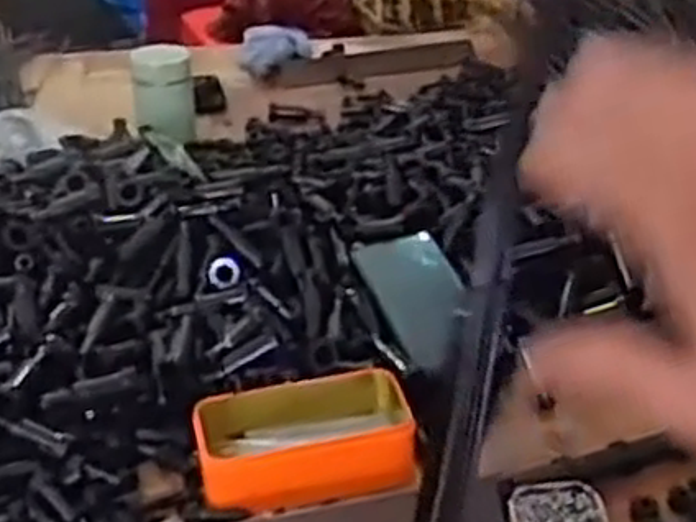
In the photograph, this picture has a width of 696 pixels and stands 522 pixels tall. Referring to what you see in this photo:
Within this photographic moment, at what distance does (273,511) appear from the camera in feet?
2.495

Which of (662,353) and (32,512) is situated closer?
(662,353)

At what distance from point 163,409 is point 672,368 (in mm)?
531

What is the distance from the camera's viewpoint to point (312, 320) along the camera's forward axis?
884 mm

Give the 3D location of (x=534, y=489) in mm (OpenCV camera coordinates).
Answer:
(121, 148, 724)

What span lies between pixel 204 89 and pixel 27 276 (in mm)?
480

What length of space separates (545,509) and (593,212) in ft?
1.478

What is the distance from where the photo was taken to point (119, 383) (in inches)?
31.01

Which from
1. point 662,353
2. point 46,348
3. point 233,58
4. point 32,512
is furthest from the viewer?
point 233,58

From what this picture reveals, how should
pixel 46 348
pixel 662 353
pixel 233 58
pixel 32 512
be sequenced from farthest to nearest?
1. pixel 233 58
2. pixel 46 348
3. pixel 32 512
4. pixel 662 353

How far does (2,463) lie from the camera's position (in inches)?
29.78

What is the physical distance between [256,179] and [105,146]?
6.11 inches

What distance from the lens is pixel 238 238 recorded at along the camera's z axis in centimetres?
94.7

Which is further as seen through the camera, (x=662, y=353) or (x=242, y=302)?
(x=242, y=302)

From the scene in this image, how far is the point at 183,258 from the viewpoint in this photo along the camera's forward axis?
0.938 meters

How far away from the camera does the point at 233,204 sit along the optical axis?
0.975 meters

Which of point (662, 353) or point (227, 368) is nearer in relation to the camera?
point (662, 353)

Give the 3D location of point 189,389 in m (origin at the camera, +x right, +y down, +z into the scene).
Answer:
(-0.113, 0.092, 0.811)

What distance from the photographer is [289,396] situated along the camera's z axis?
774mm

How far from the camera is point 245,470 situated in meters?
0.740

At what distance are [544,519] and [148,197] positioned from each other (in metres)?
0.448

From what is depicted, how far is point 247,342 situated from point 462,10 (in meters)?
1.392

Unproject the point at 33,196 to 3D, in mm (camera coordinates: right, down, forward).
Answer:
(-268, -56, 968)
